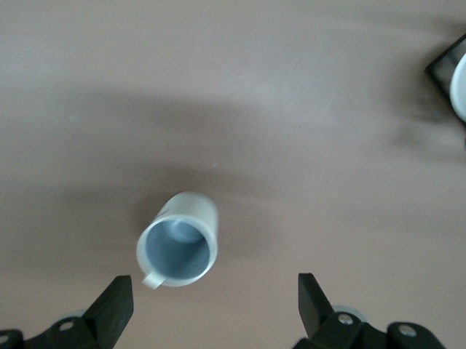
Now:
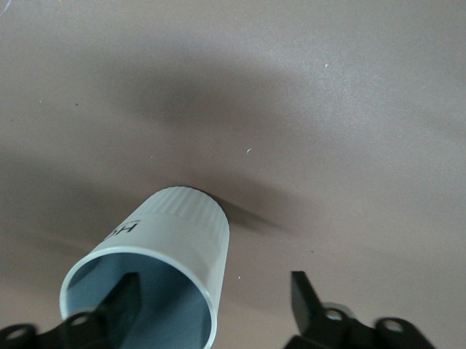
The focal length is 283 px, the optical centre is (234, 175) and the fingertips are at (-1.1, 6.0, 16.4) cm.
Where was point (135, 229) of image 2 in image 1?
[170, 210]
